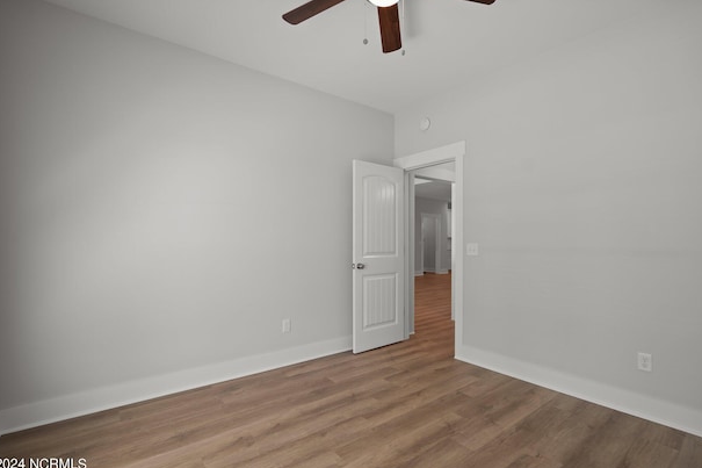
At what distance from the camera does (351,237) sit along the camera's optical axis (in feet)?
12.5

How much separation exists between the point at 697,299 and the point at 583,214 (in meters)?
0.84

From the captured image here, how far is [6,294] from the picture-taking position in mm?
2148

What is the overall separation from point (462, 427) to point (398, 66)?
293 cm

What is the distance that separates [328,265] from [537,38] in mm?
2695

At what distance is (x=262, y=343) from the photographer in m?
3.16

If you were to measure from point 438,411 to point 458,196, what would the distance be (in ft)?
6.67

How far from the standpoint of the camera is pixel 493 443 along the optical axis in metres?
1.98

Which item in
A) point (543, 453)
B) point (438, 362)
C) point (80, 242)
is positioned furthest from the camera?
point (438, 362)

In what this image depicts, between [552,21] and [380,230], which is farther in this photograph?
[380,230]

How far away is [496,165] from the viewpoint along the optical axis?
3179 mm

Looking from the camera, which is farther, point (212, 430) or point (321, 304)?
point (321, 304)

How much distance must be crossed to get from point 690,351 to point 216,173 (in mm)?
3637

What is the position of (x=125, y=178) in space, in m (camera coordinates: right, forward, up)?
(-1.67, 2.54, 0.41)

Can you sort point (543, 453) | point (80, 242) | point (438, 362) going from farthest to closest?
point (438, 362), point (80, 242), point (543, 453)

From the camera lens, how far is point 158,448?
6.45 feet

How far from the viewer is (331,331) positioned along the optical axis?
3626 millimetres

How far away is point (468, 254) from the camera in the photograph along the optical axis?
338 cm

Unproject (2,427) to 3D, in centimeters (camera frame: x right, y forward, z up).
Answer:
(-216, 211, -121)

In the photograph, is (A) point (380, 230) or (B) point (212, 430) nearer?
(B) point (212, 430)

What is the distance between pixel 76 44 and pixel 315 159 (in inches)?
78.5

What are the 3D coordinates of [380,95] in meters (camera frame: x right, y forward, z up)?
(0.32, 3.70, 1.50)

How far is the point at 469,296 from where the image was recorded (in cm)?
337
